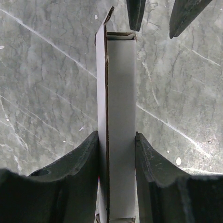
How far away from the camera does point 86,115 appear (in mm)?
219

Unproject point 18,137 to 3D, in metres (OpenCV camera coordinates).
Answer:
(-0.105, 0.029, 0.235)

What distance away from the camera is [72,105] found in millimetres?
220

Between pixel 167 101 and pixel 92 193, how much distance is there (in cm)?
13.4

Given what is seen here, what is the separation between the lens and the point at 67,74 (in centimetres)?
21.7

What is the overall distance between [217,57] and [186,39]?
0.035 meters

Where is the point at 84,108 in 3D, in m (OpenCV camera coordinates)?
(-0.029, -0.003, 0.218)

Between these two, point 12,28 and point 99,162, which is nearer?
point 99,162

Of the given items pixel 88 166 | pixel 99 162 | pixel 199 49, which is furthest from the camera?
pixel 199 49

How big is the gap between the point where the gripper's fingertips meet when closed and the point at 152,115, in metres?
0.070

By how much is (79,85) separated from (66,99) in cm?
2.1

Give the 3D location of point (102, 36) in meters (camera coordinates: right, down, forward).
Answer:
(-0.005, -0.044, 0.118)

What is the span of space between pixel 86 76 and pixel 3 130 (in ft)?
0.379

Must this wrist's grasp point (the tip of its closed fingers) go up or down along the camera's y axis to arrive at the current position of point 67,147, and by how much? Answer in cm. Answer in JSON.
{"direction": "down", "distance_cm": 2.2}

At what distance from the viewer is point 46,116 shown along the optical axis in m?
0.226

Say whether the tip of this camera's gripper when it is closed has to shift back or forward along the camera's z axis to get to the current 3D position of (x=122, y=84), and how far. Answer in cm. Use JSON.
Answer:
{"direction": "back", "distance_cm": 2.2}

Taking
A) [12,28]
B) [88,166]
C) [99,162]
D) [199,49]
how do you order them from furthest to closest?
1. [12,28]
2. [199,49]
3. [99,162]
4. [88,166]

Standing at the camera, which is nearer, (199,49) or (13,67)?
(199,49)

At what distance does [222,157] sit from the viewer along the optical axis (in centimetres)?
20.0

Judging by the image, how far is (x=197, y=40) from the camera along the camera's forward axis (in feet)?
0.627

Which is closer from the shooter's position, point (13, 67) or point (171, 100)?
point (171, 100)

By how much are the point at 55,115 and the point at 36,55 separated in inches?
2.65

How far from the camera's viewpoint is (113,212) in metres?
0.132

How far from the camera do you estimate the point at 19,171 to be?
0.240 metres

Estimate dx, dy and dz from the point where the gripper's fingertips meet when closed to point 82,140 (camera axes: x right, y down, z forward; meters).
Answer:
(-0.038, 0.014, 0.074)

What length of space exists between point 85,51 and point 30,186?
0.609 ft

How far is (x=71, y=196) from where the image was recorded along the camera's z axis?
2.47 inches
